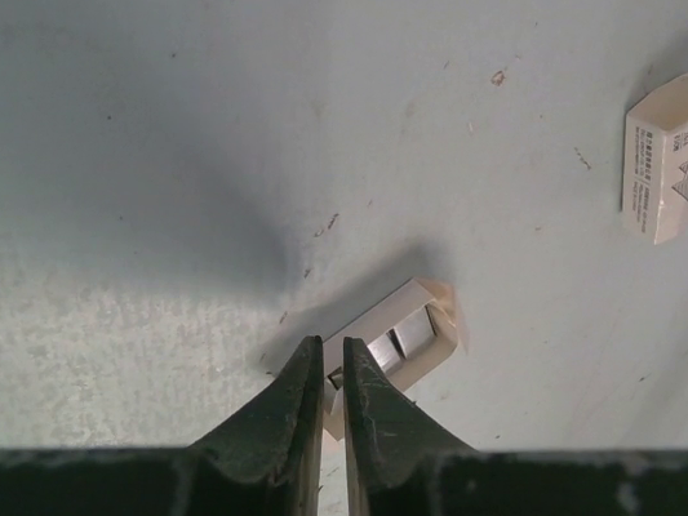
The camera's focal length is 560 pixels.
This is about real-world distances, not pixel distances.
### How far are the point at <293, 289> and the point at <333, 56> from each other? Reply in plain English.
The distance from the point at <293, 289> to the point at <333, 56> is 6.2 centimeters.

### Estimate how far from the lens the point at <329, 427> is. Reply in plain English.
In this image, the depth of the point at <329, 427> is roughly 17.5 centimeters.

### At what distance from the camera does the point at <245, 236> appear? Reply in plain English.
The photo places the point at <245, 236> at a depth of 13.3 centimeters.

